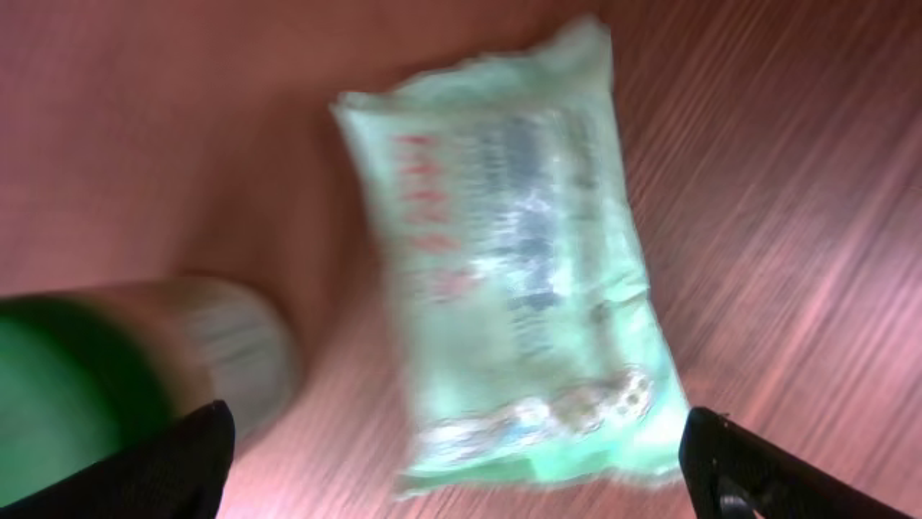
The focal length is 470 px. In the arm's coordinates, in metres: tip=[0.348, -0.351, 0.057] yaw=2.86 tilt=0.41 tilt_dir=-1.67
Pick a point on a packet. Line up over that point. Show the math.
Packet: pixel (549, 405)
Going straight down, the gripper lands at: (470, 360)
Offset right in the picture ≈ 0.026 m
Offset up in the picture ≈ -0.013 m
Picture right, in the arm's axes = (cos(yaw), sin(yaw)) = (cos(2.86), sin(2.86)) = (-0.961, 0.278)
Picture up, in the arm's axes = (-sin(yaw), cos(yaw)) = (-0.278, -0.961)
Move = offset right × picture right + offset up × picture up = 0.026 × (-0.961, 0.278) + (-0.013) × (-0.278, -0.961) = (-0.021, 0.020) m
New position = tip + move = (0.348, -0.351) + (-0.021, 0.020) = (0.327, -0.331) m
Length of the move = √((-0.021)² + 0.020²) = 0.029 m
Lined up before moving (within 0.02 m)? 0.029 ≥ 0.02, so no
